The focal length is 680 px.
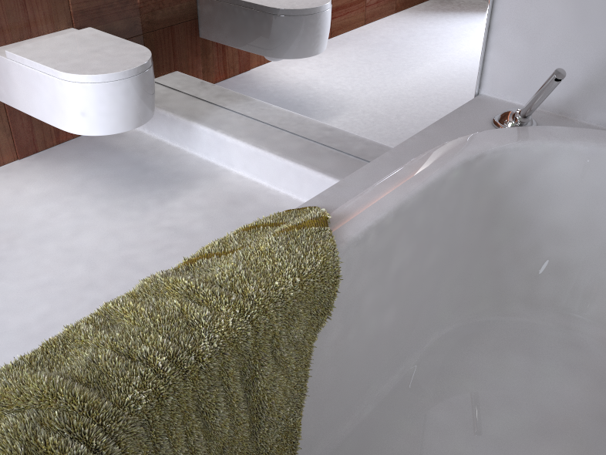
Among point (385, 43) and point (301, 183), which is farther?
point (301, 183)

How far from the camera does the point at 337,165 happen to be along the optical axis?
222cm

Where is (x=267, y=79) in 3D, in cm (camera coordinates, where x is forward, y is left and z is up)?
(237, 12, 51)

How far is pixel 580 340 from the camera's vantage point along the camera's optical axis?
1.61m

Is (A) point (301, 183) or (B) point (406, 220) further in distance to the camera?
(A) point (301, 183)

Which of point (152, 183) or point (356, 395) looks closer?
point (356, 395)

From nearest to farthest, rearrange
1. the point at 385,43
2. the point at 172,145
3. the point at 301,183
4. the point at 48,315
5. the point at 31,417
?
the point at 31,417
the point at 48,315
the point at 385,43
the point at 301,183
the point at 172,145

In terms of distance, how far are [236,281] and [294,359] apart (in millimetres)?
169

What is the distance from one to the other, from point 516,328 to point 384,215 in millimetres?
564

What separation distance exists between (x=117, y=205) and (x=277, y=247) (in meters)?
1.23

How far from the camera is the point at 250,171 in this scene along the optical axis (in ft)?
7.84

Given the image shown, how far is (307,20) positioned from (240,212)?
0.64 meters

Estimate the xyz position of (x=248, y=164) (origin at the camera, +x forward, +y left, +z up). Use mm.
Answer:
(2381, 189, 218)

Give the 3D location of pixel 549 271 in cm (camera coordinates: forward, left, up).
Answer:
(167, -60, -11)

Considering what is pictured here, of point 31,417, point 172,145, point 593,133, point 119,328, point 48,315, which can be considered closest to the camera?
point 31,417

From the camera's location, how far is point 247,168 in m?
2.40

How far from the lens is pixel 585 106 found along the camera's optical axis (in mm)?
1719

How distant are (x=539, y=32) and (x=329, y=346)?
100cm

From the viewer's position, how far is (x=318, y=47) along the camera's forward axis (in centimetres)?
217

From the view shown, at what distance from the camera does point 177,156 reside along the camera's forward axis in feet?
8.33

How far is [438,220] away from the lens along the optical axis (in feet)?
4.86

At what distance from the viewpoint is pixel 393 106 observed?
81.8 inches

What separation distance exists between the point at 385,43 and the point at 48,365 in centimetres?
140
